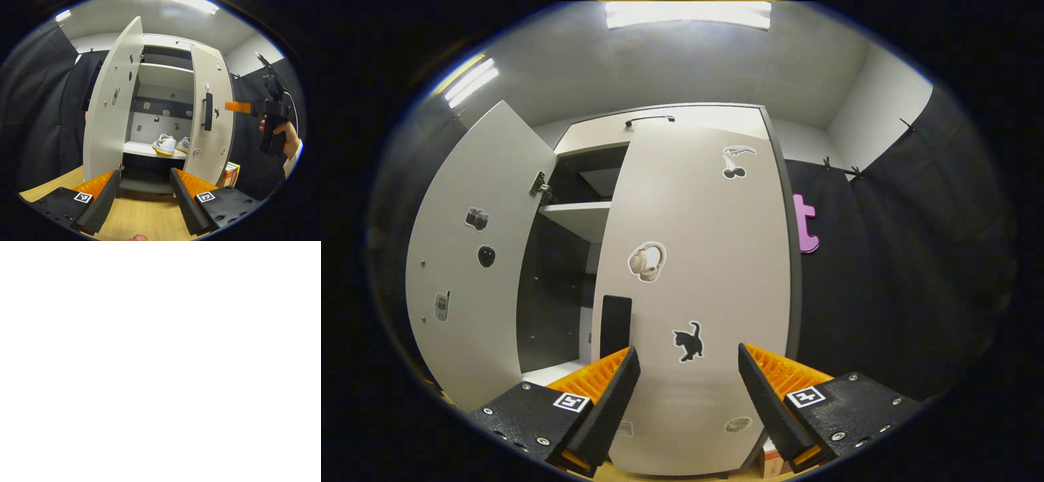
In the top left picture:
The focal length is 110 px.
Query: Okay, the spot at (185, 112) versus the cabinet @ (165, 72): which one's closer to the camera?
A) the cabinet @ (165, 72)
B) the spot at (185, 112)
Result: A
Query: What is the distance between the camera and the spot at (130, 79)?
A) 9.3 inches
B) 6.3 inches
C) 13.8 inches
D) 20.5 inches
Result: C
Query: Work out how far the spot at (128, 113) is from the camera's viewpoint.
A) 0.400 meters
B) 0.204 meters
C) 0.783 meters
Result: A
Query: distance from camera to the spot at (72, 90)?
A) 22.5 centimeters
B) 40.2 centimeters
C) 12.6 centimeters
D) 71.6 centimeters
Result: D
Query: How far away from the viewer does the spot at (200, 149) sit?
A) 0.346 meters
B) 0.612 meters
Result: A
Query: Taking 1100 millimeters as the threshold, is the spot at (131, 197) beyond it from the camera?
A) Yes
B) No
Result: B
